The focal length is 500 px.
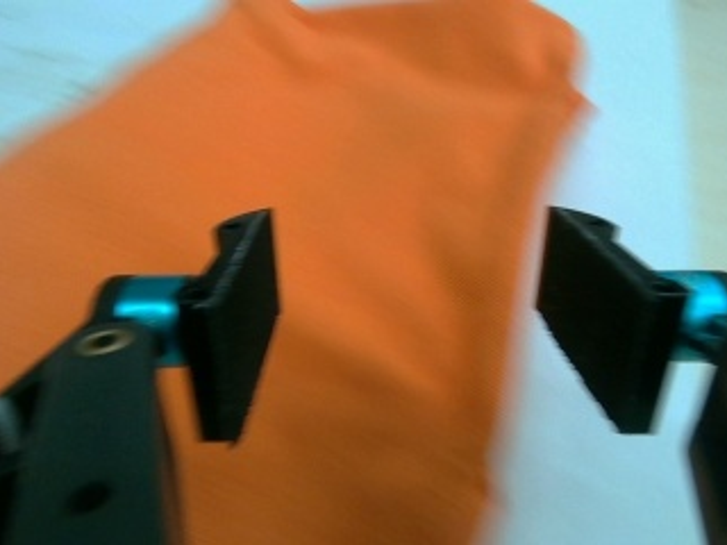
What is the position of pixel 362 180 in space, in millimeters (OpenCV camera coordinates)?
(0, -40, 215)

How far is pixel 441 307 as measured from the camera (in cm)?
17.9

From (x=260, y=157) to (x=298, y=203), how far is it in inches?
1.48

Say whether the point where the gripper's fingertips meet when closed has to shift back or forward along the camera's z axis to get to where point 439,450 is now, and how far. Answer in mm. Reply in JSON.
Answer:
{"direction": "forward", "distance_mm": 38}

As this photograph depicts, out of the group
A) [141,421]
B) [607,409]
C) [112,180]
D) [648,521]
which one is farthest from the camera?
[112,180]

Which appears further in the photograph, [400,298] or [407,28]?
[407,28]

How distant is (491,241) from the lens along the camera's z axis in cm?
19.2

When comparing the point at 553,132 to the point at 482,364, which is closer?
the point at 482,364

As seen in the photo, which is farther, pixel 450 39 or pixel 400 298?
pixel 450 39

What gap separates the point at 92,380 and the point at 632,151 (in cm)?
26.1

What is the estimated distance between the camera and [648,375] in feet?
0.255

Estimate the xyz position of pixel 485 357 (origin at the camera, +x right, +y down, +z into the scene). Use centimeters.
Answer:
(4.2, 2.9, 17.0)

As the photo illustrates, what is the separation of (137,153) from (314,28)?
0.398 feet

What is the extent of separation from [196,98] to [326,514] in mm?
214

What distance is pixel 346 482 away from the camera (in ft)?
0.471

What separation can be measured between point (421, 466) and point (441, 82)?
185mm

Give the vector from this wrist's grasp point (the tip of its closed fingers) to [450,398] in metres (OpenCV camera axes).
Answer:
(0.018, 0.035, 0.049)

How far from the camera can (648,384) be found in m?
0.078

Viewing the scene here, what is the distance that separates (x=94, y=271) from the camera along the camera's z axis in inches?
7.58

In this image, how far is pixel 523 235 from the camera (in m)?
0.197

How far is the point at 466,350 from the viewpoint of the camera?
0.171 m

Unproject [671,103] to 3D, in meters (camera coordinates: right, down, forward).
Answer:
(0.173, -0.095, 0.273)

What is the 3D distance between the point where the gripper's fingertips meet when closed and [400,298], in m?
0.068

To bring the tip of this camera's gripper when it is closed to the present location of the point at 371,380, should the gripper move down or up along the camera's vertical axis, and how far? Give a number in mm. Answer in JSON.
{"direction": "down", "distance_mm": 29}

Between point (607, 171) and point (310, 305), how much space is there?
16.0 cm

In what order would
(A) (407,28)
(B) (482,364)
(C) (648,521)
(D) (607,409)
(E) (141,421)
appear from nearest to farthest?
(E) (141,421)
(D) (607,409)
(C) (648,521)
(B) (482,364)
(A) (407,28)

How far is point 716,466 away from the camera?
0.221 feet
